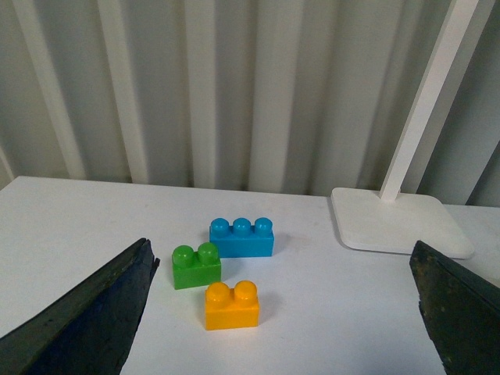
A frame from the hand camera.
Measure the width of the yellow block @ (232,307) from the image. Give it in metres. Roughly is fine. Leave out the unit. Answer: 0.06
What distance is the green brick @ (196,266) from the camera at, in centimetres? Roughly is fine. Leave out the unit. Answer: 41
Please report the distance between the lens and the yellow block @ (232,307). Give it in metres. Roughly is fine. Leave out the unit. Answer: 0.37
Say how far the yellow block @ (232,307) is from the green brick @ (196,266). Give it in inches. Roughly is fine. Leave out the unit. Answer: 3
